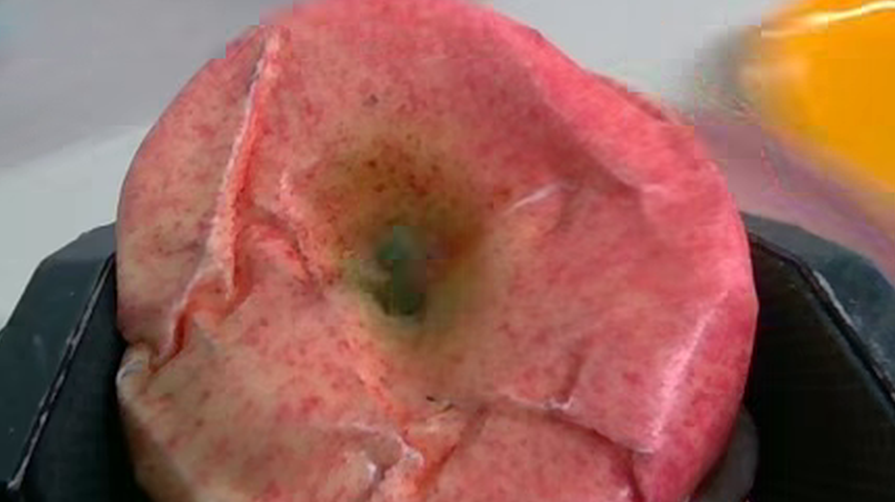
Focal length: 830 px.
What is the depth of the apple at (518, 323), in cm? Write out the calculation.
Physical size ≈ 5.2 cm
Endpoints: (120, 323), (753, 323)
Size in pixels = 753 - 120 = 633 px
Depth = focal length * physical size / size in pixels = 830 * 5.2 / 633 = 6.8 cm
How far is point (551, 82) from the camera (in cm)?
7.7
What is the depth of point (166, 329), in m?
0.066
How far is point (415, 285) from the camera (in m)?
0.077
